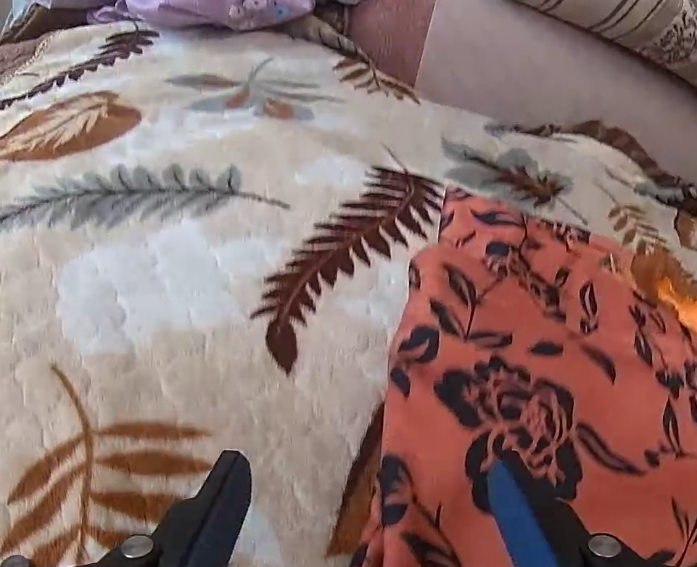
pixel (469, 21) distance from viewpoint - 49 centimeters.
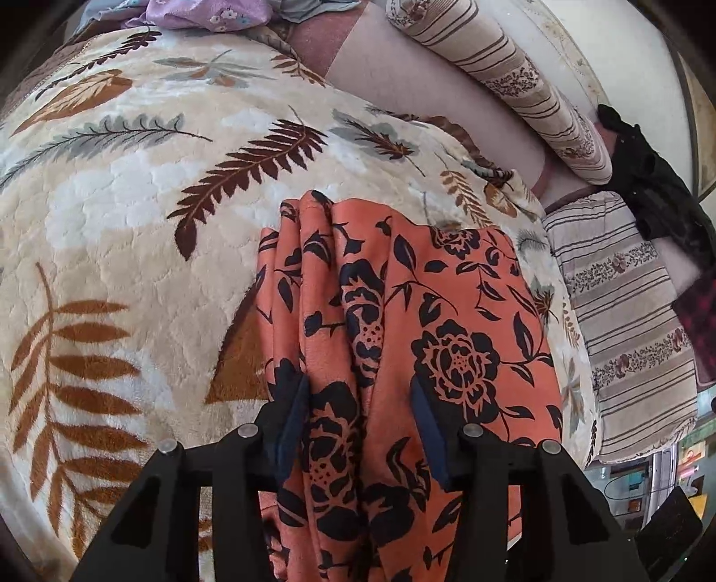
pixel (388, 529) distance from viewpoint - 9 centimeters.
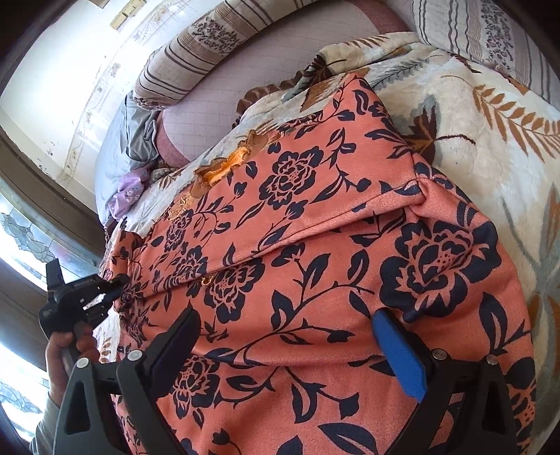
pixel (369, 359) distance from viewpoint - 9 centimeters.
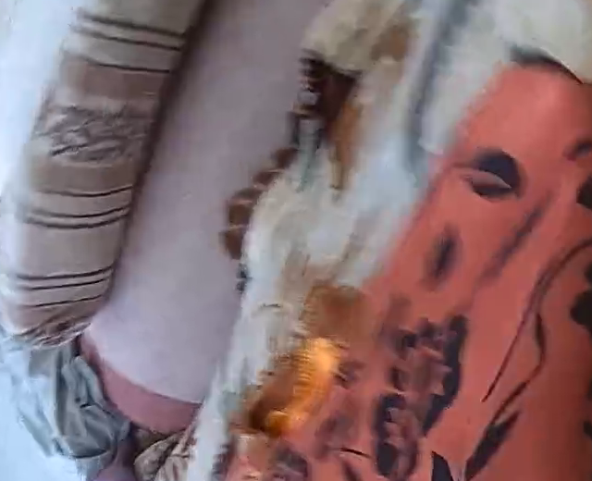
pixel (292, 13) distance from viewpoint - 58 centimeters.
